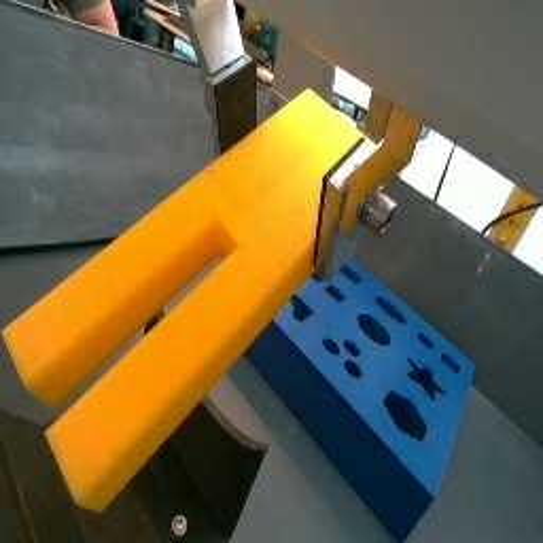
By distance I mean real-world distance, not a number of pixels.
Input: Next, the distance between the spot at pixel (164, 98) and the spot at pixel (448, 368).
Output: 18.3 inches.
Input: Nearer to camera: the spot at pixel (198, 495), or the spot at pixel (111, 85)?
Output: The spot at pixel (198, 495).
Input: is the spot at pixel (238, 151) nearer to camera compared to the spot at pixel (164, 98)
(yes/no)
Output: Yes.
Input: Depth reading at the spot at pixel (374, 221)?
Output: 4.2 inches.
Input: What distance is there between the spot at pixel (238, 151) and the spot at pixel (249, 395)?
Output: 8.6 inches.
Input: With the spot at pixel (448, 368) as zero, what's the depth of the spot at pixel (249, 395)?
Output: -2.8 inches.
